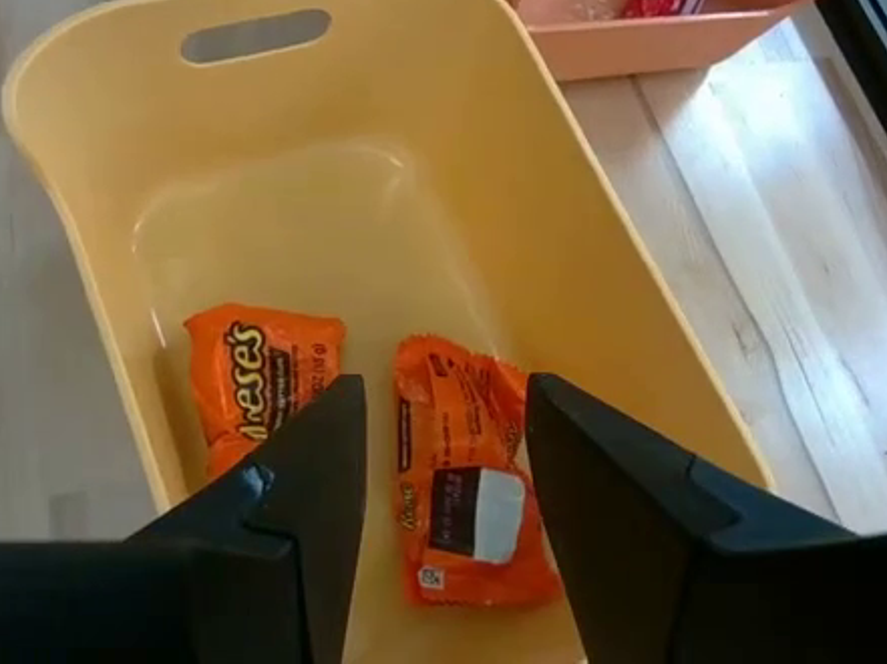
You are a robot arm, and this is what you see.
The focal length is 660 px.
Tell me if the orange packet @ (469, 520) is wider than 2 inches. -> No
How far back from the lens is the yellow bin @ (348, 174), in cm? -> Somewhere near 25.3 centimeters.
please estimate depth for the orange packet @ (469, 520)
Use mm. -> About 205 millimeters.
